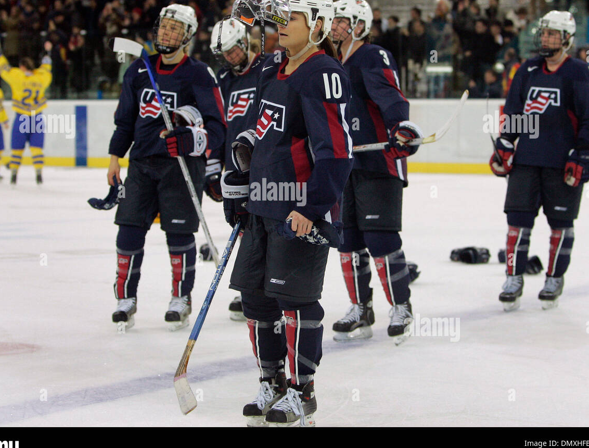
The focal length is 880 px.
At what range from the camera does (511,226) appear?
490 centimetres

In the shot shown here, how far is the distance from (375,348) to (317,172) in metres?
1.46

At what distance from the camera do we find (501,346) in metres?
3.91

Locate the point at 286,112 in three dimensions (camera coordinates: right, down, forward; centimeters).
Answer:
(-3, -35, 273)

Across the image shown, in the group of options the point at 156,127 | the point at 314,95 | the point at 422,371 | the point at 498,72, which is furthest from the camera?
the point at 498,72

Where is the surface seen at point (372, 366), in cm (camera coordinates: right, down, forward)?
(31, 58, 356)

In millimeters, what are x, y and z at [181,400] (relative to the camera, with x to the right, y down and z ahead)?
(-360, 565, 2809)

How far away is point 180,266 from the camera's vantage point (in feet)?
14.1

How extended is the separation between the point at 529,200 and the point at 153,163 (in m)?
2.06

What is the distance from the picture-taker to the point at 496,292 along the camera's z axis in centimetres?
516

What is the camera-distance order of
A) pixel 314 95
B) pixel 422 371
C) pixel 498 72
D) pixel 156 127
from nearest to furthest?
pixel 314 95 < pixel 422 371 < pixel 156 127 < pixel 498 72

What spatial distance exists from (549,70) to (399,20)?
10.1 metres

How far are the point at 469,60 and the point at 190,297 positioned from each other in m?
9.06

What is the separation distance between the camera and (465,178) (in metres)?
12.2

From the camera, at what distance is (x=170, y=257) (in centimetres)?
432

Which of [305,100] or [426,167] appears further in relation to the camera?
[426,167]

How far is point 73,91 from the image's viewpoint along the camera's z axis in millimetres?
14464

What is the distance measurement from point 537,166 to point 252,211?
249 centimetres

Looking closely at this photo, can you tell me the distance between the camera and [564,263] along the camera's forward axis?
4898mm

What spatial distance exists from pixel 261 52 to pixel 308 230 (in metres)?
1.56

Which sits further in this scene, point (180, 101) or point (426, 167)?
point (426, 167)

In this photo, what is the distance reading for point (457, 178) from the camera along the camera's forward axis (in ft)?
40.0
